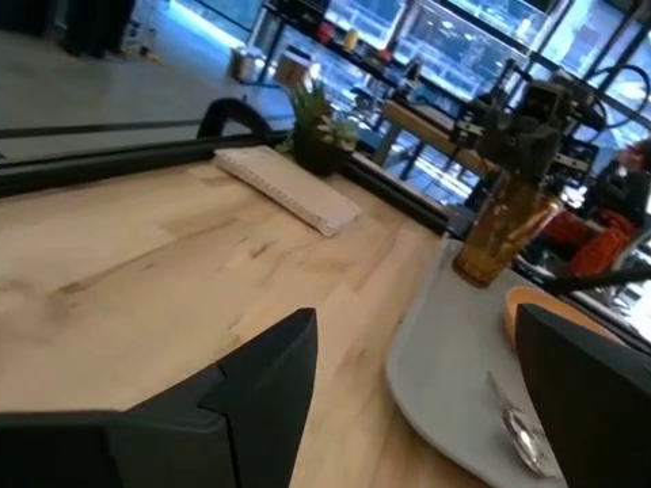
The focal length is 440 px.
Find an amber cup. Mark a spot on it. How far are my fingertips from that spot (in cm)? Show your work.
Where the fingertips would meet: pixel (415, 325), depth ≈ 11.0 cm
Amber cup: pixel (520, 209), depth ≈ 59.3 cm
Ahead = object depth - fingertip depth = 59.3 - 11.0 = 48.3 cm
Right of the fingertips ≈ 18.6 cm
Down from the fingertips ≈ -7.2 cm
Straight-line distance = √(ahead² + right² + down²) = √(48.3² + 18.6² + (-7.2)²) = 52.3 cm
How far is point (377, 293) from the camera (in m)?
0.481
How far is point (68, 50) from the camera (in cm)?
327.7
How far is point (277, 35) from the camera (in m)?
4.754
